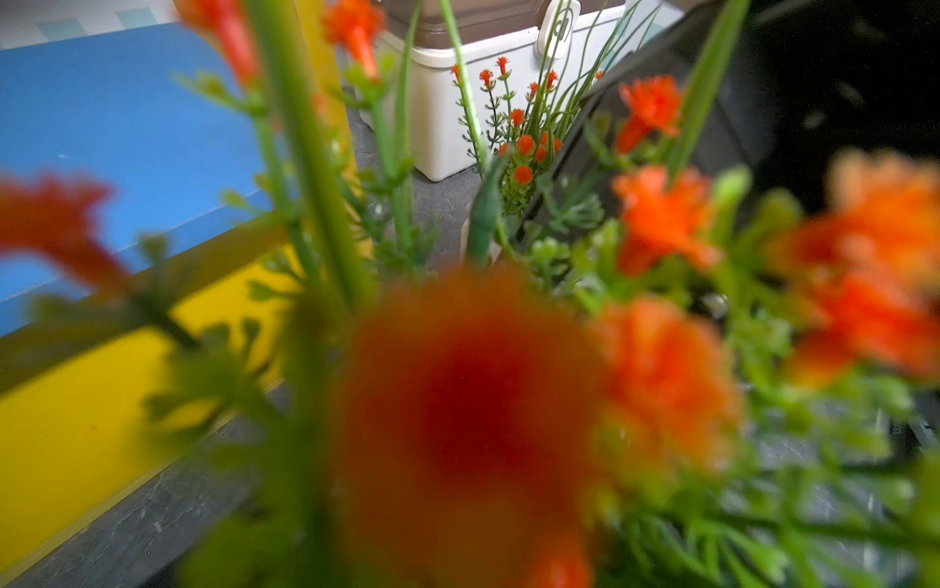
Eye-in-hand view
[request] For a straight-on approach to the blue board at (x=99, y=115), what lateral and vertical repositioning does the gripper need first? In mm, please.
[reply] left 190 and up 85
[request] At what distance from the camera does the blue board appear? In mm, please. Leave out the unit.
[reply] 166
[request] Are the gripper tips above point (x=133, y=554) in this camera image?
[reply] yes
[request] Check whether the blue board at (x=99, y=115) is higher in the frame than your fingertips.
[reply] yes
